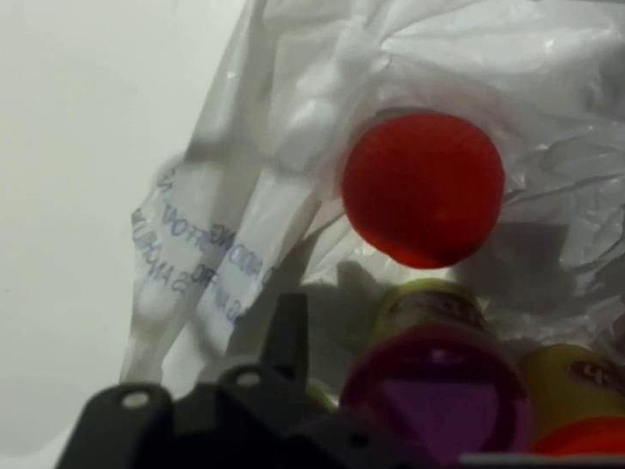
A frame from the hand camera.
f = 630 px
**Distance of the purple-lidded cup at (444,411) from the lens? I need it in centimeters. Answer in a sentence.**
The z-distance from the camera to the purple-lidded cup at (444,411) is 15.8 centimeters.

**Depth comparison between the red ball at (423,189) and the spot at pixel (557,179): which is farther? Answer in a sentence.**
Of the pair the red ball at (423,189) and the spot at pixel (557,179), the one farther out is the spot at pixel (557,179).

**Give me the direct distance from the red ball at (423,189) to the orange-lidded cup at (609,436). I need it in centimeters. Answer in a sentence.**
As the crow flies, the red ball at (423,189) to the orange-lidded cup at (609,436) is 8.1 centimeters.

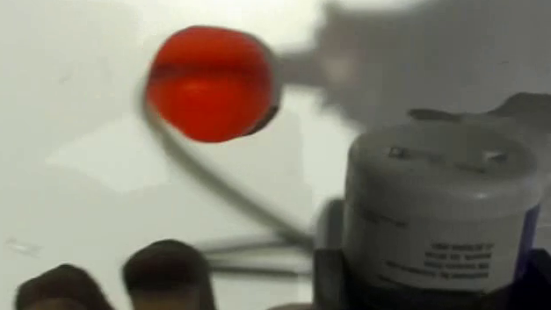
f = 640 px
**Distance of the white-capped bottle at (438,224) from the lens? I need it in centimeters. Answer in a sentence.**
The z-distance from the camera to the white-capped bottle at (438,224) is 13.5 centimeters.

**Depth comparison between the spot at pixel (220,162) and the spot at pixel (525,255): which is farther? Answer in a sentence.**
Of the pair the spot at pixel (220,162) and the spot at pixel (525,255), the one farther out is the spot at pixel (220,162).

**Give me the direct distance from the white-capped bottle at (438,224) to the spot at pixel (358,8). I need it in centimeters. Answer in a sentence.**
As the crow flies, the white-capped bottle at (438,224) to the spot at pixel (358,8) is 13.8 centimeters.

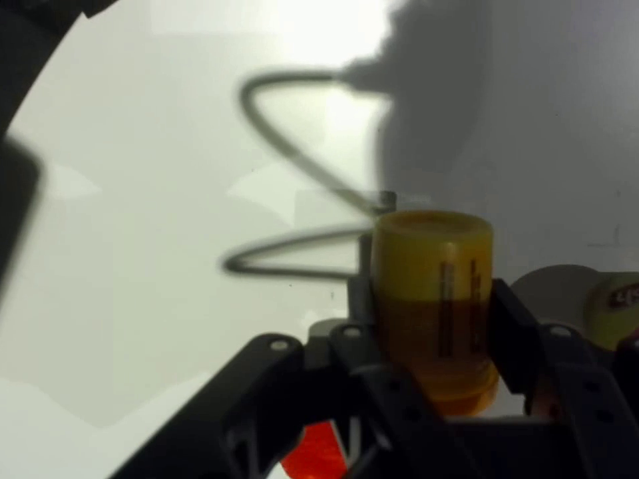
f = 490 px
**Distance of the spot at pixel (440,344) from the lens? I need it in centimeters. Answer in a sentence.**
The z-distance from the camera to the spot at pixel (440,344) is 14.6 centimeters.

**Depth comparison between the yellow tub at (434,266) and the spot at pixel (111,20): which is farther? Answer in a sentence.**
Of the pair the yellow tub at (434,266) and the spot at pixel (111,20), the one farther out is the spot at pixel (111,20).

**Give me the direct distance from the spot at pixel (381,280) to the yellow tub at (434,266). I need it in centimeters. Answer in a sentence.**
As the crow flies, the spot at pixel (381,280) to the yellow tub at (434,266) is 1.9 centimeters.

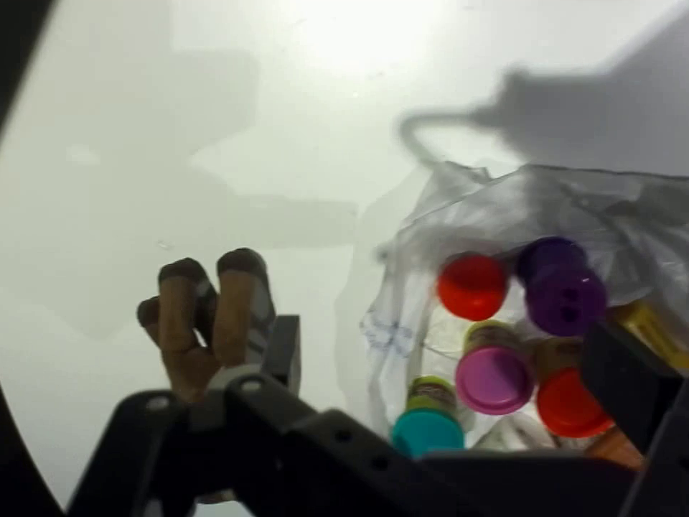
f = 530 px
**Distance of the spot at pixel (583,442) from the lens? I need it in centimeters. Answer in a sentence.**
The z-distance from the camera to the spot at pixel (583,442) is 37.1 centimeters.

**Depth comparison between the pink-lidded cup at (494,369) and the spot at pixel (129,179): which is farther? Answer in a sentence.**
Of the pair the pink-lidded cup at (494,369) and the spot at pixel (129,179), the one farther out is the spot at pixel (129,179).

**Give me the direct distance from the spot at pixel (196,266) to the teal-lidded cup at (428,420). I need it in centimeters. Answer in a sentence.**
As the crow flies, the spot at pixel (196,266) to the teal-lidded cup at (428,420) is 20.8 centimeters.

